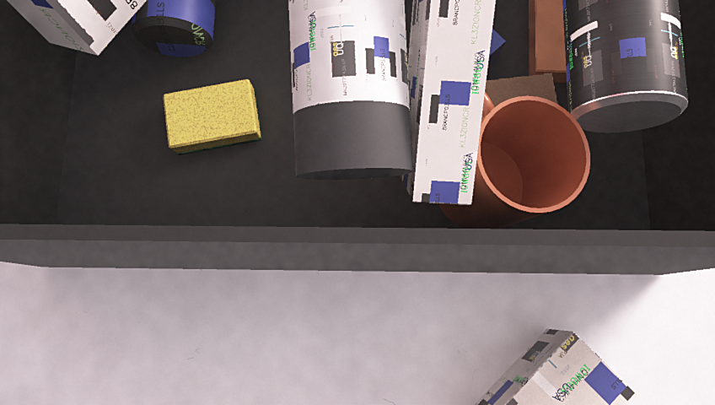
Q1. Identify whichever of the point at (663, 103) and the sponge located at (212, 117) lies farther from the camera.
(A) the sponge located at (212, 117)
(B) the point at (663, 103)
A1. A

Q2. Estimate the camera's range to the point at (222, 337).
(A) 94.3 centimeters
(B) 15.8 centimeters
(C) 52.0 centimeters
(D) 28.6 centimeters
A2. C

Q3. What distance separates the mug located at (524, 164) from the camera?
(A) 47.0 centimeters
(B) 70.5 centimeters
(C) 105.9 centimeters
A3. A

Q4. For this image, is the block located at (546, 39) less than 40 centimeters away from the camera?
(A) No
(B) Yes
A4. A

